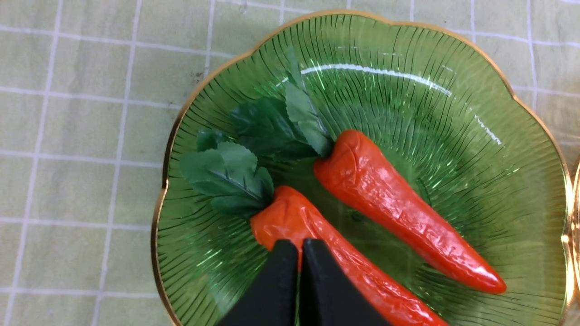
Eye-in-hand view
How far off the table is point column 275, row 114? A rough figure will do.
2 cm.
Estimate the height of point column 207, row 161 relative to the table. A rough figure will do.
4 cm.
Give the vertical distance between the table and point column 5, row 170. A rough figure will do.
0 cm.
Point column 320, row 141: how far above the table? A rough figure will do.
3 cm.
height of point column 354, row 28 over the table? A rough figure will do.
4 cm.
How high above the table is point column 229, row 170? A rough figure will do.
4 cm.
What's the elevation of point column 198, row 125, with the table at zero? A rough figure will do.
3 cm.
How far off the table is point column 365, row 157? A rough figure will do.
4 cm.
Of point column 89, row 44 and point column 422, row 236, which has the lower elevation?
Point column 89, row 44.
